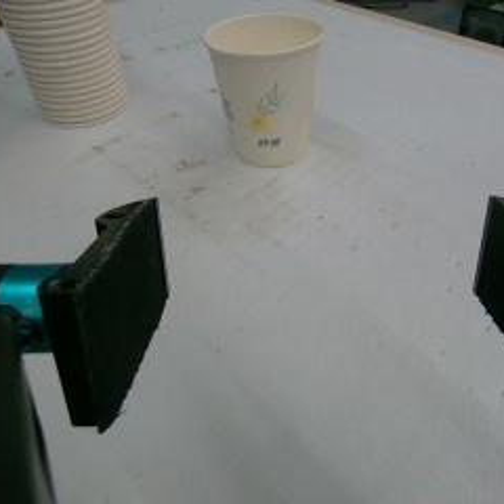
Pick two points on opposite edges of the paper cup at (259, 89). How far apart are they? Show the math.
Real size ≈ 5.9 cm
Edge pixels: (219, 89), (313, 89)
Size in the image = 313 − 219 = 94 px
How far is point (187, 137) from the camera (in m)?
0.345
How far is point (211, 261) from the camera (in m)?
0.249
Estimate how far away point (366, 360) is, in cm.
20.3
